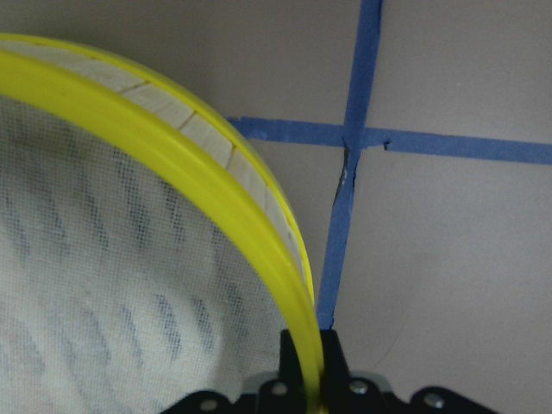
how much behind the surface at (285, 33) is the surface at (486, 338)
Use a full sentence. The distance from the camera to the surface at (486, 338) minus the distance to the surface at (285, 33) comes out to 67 mm.
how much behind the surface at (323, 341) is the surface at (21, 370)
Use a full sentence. The distance from the camera to the surface at (21, 370) minus the distance to the surface at (323, 341) comes out to 25 mm.
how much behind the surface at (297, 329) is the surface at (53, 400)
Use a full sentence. The distance from the camera to the surface at (53, 400) minus the distance to the surface at (297, 329) comes out to 53 mm.
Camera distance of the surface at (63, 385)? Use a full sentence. From the viewpoint of this photo, the surface at (63, 385) is 172 mm away.
